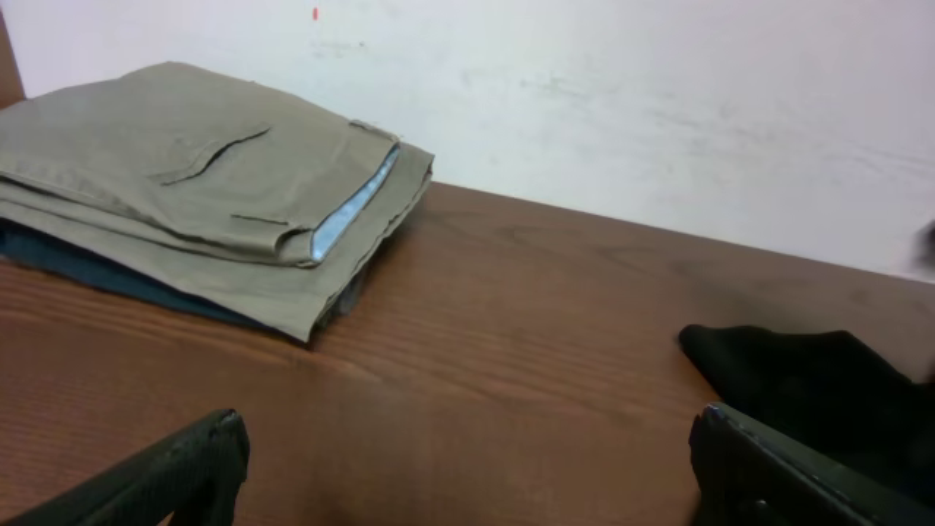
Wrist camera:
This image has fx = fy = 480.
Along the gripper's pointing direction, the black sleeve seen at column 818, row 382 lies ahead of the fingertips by 0.248 m.
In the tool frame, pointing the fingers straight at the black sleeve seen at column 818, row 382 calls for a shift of 0.299 m to the right and 0.196 m down.
